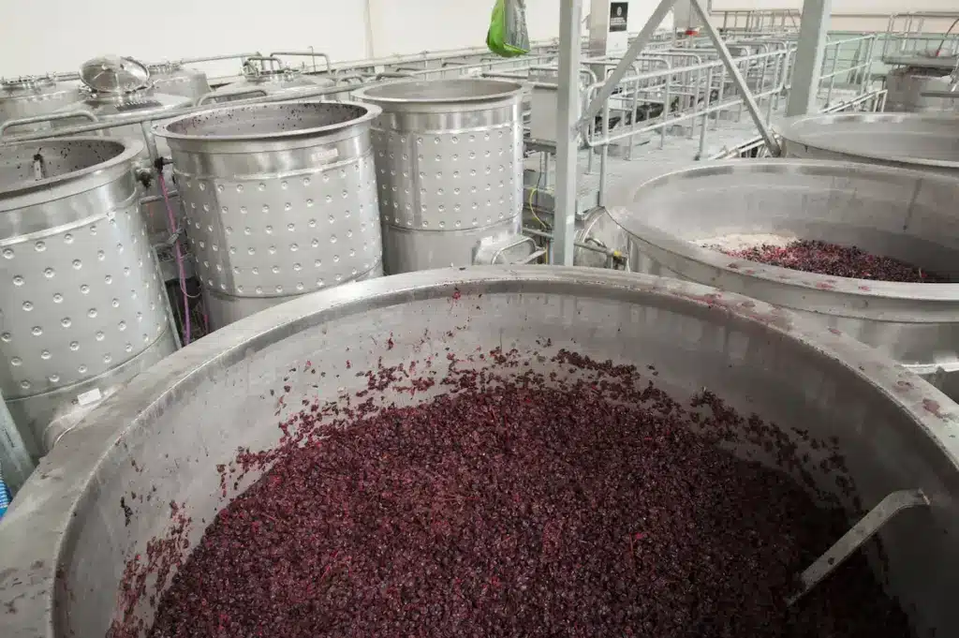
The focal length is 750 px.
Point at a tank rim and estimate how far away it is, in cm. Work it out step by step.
Position in the image: (269, 136)
Endpoints: (154, 132), (380, 111)
Size in pixels = √((380 - 154)² + (132 - 111)²) = 227 px
Actual size ≈ 128.0 cm
Distance from the camera = focal length · actual size / size in pixels = 750 · 128.0 / 227 = 422.9 cm
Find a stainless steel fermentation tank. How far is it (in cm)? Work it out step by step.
Position in the image: (277, 200)
Endpoints: (246, 315), (302, 102)
Size in pixels = √((302 - 246)² + (315 - 102)²) = 220 px
Actual size ≈ 127.0 cm
Distance from the camera = focal length · actual size / size in pixels = 750 · 127.0 / 220 = 433.0 cm
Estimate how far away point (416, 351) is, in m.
4.02
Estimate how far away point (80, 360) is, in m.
3.78
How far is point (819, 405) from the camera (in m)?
3.32
